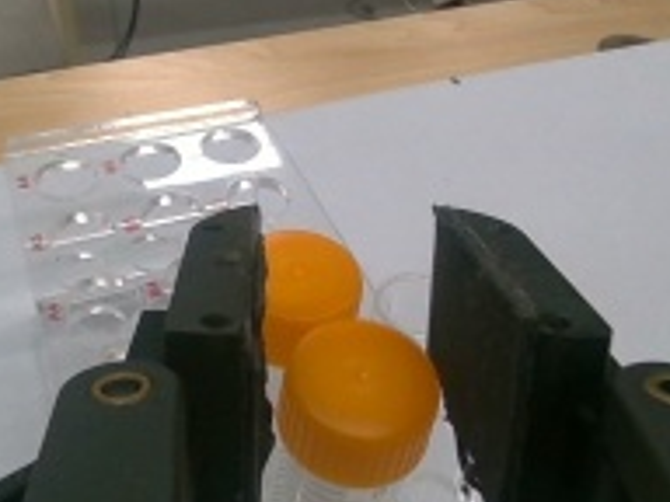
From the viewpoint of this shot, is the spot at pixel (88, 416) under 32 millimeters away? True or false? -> False
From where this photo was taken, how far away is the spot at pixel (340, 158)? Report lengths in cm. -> 33.8
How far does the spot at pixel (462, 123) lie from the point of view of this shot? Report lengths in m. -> 0.368
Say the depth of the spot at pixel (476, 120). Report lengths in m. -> 0.371
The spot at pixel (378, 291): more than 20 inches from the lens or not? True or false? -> False
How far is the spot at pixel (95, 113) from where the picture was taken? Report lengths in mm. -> 380
